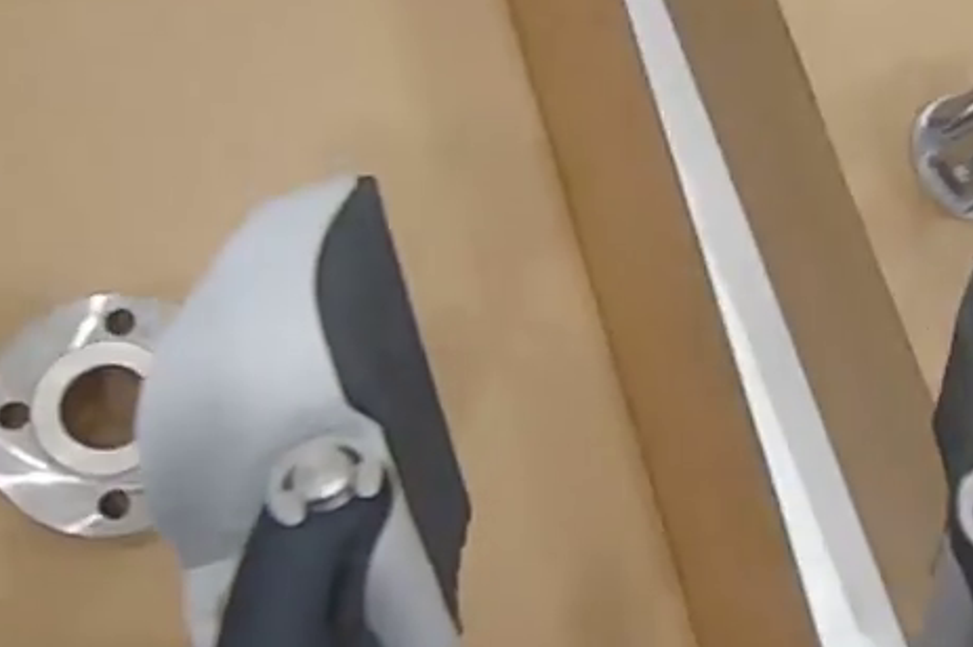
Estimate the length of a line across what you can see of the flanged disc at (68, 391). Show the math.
Real span: about 5.4 cm
Edges: (59, 535), (75, 302)
Span in pixels = sqrt((75 - 59)^2 + (535 - 302)^2) = 234 px
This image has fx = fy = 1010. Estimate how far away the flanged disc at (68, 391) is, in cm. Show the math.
Depth = focal length * real span / span in pixels = 1010 * 5.4 / 234 = 23.3 cm
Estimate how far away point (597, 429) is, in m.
0.280
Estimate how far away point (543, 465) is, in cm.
27.3
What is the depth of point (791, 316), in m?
0.303
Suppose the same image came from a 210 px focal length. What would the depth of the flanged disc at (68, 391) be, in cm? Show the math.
Depth = focal length * real span / span in pixels = 210 * 5.4 / 234 = 4.8 cm
